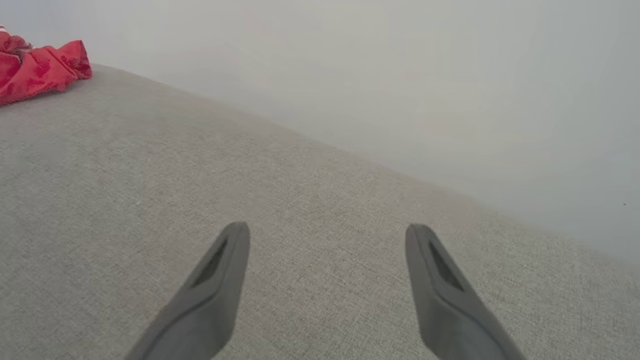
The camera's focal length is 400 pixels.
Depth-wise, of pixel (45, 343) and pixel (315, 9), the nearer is pixel (45, 343).
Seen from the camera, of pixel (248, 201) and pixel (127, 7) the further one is pixel (127, 7).
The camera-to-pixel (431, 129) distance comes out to 0.533m.
